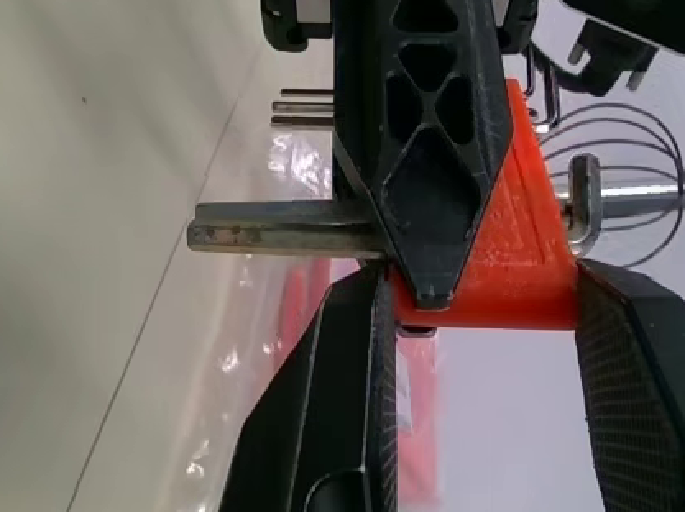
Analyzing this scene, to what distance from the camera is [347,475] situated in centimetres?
6.0

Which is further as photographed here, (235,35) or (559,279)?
(235,35)

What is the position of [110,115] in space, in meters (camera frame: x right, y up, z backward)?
(-0.111, 0.068, -0.319)

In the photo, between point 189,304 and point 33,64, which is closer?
point 33,64

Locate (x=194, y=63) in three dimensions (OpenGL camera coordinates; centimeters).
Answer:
(-8.9, 11.7, -39.8)

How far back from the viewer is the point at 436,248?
0.095 m

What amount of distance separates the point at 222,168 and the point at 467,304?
1.138 feet

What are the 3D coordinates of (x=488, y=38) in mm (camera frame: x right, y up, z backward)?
(24, 35, -102)

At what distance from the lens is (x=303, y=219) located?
4.24 inches

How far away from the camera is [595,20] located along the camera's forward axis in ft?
0.495

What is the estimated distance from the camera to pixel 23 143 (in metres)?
0.267

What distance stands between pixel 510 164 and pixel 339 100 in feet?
0.102

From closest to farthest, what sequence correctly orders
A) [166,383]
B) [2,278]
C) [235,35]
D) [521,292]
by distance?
[521,292] < [2,278] < [166,383] < [235,35]

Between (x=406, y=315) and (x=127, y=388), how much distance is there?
9.90 inches

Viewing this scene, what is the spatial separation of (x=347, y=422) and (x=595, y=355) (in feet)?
0.124

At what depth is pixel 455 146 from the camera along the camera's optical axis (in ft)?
0.316

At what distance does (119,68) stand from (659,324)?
12.30 inches

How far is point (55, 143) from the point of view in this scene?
0.931 feet

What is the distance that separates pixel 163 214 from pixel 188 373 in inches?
3.41

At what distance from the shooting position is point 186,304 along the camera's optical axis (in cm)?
36.2

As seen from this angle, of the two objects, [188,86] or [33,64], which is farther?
[188,86]

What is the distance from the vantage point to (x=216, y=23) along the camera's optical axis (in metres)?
0.426

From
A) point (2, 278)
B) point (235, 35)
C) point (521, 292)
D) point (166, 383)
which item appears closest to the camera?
point (521, 292)
